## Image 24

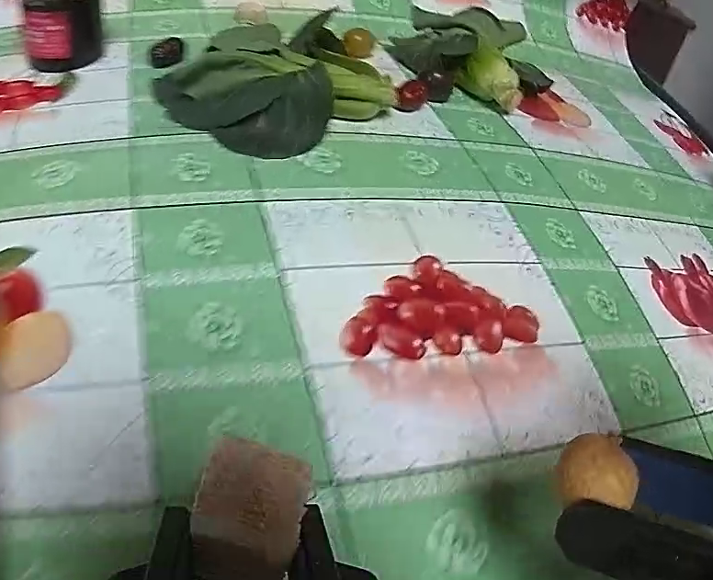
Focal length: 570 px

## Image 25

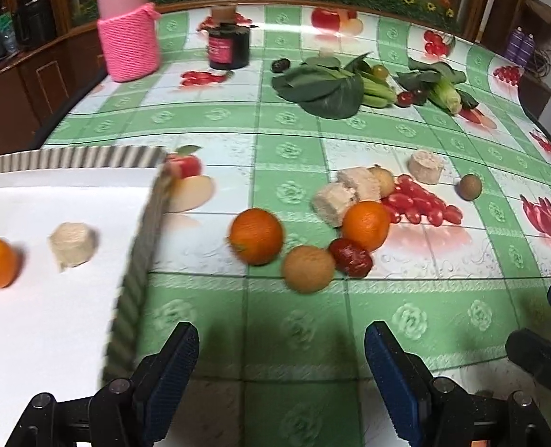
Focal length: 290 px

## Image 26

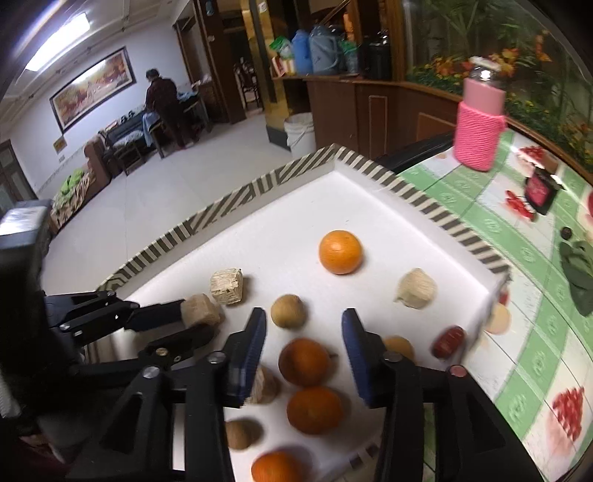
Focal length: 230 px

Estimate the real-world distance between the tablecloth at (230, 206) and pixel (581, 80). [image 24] 0.417 m.
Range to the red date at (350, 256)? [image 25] 0.160 m.
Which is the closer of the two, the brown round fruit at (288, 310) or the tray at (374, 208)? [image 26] The brown round fruit.
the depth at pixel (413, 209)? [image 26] 0.193 m.
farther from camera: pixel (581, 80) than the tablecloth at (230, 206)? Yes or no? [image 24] Yes.
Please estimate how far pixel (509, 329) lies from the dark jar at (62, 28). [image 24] 0.316 m.
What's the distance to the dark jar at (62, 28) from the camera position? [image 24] 0.302 m.
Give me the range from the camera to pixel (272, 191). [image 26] 0.227 m.
